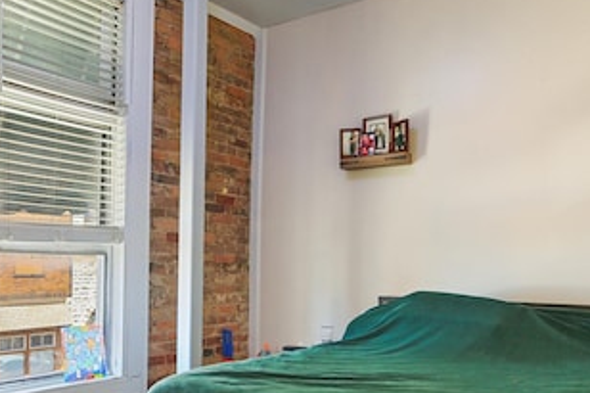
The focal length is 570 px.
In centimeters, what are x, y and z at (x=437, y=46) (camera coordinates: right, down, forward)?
(80, -86, 363)

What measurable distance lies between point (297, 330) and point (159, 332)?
1012mm

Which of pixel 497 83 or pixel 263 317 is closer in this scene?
pixel 497 83

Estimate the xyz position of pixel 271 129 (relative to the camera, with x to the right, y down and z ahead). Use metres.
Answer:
(-0.20, -0.47, 4.22)

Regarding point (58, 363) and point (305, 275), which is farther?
point (305, 275)

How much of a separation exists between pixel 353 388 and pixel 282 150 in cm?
257

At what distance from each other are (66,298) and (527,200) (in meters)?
2.54

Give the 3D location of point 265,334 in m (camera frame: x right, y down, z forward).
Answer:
(-0.23, 1.00, 4.07)

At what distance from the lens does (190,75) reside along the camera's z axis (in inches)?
133

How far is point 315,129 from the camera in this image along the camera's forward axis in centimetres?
403

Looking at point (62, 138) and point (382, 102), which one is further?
point (382, 102)

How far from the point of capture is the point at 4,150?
2.67 meters

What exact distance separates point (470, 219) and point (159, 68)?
6.65ft

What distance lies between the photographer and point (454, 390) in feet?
6.01

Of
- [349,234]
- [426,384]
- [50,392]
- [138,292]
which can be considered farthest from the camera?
[349,234]

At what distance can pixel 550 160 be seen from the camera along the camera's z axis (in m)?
3.24

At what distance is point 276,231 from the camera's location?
4123 millimetres

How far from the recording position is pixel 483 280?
3.33m

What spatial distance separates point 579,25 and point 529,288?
1.36 m

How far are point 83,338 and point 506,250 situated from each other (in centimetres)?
239

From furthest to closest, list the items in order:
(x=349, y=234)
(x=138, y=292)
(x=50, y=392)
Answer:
(x=349, y=234), (x=138, y=292), (x=50, y=392)

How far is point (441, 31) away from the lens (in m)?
3.63

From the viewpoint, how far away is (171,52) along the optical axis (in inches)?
141
